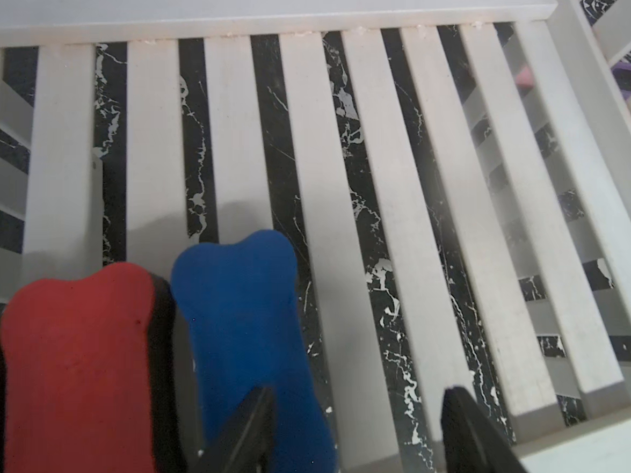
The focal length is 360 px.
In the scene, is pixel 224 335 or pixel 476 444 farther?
pixel 224 335

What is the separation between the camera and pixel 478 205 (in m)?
0.144

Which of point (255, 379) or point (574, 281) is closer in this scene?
point (255, 379)

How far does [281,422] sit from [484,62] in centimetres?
16.3

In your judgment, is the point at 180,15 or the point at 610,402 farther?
the point at 180,15

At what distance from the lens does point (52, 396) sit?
0.104m

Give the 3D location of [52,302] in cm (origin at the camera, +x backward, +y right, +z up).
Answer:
(-11.1, -7.1, -1.6)

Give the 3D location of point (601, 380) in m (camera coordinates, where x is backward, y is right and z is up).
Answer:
(-0.123, 0.104, -0.049)

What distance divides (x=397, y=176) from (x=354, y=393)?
8.0 cm

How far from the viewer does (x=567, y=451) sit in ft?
0.360

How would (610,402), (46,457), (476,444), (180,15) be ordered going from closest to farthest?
(476,444), (46,457), (610,402), (180,15)

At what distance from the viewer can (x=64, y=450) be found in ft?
0.332

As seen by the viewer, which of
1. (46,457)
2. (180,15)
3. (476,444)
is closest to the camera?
(476,444)

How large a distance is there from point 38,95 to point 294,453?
15.3cm

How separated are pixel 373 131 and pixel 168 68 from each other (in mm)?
89

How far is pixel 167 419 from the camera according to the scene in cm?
11.0

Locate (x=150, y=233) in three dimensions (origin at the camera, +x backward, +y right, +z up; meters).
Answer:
(-0.143, -0.060, 0.002)

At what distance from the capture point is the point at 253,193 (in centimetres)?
14.6

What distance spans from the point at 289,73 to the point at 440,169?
0.256ft

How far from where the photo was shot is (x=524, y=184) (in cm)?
14.4

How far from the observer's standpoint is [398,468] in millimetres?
126

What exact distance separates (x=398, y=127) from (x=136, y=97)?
10.9 centimetres

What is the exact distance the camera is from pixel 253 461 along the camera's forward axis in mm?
84
